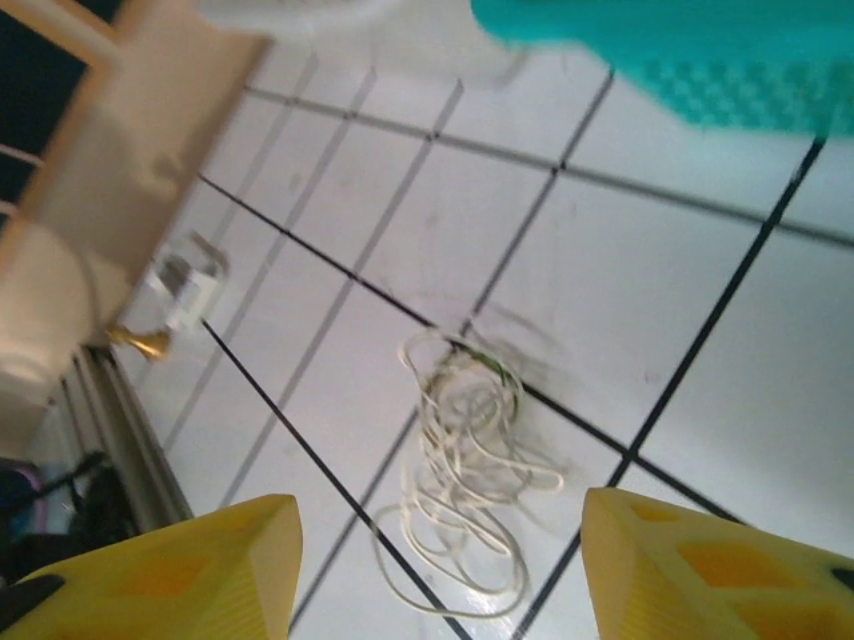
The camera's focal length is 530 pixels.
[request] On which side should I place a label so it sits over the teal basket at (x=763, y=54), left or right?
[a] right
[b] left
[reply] a
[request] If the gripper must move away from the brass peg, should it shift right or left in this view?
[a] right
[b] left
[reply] a
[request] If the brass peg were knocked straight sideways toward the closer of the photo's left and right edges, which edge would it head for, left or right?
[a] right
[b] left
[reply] b
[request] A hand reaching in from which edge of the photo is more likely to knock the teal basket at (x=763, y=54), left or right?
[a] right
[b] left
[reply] a
